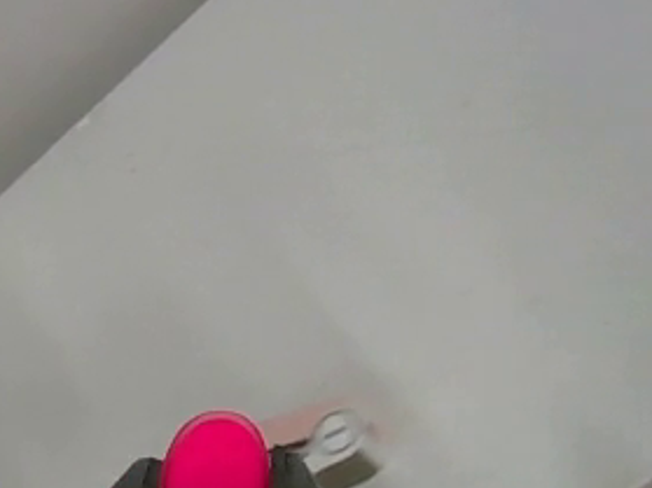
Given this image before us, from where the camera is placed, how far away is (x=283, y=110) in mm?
562

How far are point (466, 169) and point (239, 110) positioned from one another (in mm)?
168

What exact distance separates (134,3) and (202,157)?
0.16 metres

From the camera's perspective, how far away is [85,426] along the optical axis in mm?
495

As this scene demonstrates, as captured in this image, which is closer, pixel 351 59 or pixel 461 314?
pixel 461 314

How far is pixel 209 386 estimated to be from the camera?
471 mm

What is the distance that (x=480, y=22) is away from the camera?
1.728ft

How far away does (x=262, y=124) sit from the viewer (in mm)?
564

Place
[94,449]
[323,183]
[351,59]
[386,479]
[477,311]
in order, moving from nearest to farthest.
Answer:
[386,479], [477,311], [94,449], [323,183], [351,59]

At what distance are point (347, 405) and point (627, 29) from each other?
23.0 centimetres

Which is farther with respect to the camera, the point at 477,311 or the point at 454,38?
the point at 454,38

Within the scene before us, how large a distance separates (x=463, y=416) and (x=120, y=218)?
0.28 meters

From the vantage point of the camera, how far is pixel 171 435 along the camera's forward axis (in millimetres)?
464

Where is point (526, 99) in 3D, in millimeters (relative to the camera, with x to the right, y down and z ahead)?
(99, -71, 482)

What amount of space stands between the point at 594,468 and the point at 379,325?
0.411ft

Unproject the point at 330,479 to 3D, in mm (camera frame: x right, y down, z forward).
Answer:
(2, 102, 393)

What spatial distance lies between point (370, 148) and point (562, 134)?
10.3cm

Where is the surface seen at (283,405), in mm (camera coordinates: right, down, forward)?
(-21, 78, 444)

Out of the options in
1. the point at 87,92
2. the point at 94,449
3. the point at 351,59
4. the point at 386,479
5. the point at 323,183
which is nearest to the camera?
the point at 386,479

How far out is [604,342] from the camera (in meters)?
0.39

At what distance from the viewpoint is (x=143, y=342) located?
20.07 inches

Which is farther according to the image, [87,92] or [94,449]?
[87,92]

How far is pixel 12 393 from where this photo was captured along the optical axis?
1.760 ft
